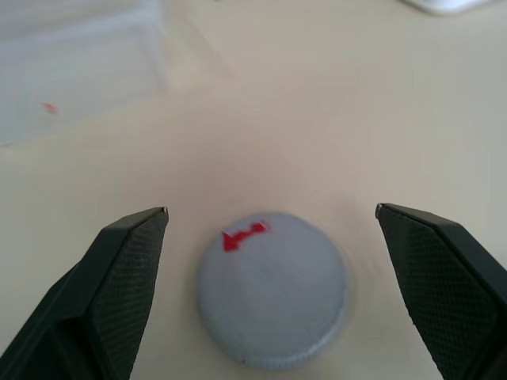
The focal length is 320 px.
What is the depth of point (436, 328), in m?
0.071
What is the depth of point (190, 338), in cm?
9.4
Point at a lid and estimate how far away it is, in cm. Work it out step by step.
Pixel: (272, 288)
Edges: (216, 237), (327, 342)
Span in pixels = √((327 − 216)² + (342 − 237)²) = 153 px
Actual span ≈ 4.9 cm
Distance from the camera = focal length × actual span / span in pixels = 320 × 4.9 / 153 = 10.2 cm
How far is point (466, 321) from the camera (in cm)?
6.2
